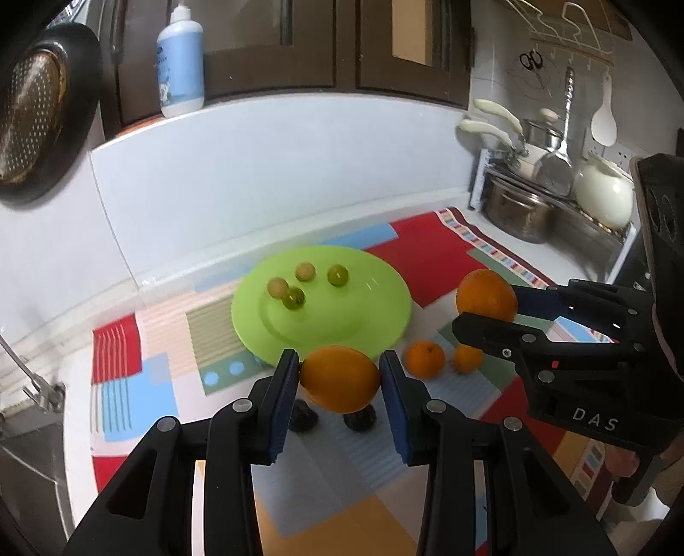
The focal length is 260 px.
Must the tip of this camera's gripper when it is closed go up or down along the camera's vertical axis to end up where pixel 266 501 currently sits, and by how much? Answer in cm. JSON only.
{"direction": "down", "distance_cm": 13.6}

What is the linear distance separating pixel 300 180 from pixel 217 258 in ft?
0.532

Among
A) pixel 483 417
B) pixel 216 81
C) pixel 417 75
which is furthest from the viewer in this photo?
pixel 417 75

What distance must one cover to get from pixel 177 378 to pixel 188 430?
0.726 ft

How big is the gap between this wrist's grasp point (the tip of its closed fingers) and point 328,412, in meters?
0.121

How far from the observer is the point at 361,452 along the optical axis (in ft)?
0.635

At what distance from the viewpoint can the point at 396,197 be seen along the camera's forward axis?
18.34 inches

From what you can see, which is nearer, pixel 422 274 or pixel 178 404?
pixel 178 404

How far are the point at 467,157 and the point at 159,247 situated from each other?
636mm

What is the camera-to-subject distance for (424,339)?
0.946 ft

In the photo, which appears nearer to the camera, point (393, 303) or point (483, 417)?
point (483, 417)

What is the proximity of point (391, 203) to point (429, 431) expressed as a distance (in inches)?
17.56

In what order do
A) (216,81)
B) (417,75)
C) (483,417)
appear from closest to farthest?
(483,417)
(216,81)
(417,75)

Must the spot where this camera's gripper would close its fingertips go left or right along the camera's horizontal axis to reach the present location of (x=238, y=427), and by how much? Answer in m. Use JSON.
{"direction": "left", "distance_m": 0.030}

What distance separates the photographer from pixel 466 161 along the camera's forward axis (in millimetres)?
511

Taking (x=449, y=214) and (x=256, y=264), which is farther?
(x=449, y=214)

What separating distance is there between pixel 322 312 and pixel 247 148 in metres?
0.228

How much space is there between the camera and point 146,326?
28.2cm

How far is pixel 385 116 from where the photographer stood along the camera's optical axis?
1.142 ft

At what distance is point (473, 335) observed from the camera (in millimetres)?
121

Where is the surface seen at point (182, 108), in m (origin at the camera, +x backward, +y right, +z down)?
(-0.212, -0.184, -0.214)

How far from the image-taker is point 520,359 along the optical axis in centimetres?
9.3

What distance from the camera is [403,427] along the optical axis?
0.244 feet

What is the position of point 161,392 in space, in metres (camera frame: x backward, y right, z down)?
(-0.224, -0.195, 0.112)

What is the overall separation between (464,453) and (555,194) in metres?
0.584

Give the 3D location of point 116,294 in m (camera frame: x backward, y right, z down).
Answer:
(-0.271, -0.312, 0.005)

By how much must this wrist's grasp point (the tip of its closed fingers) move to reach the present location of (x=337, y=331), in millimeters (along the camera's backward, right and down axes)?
(-162, -1, 11)
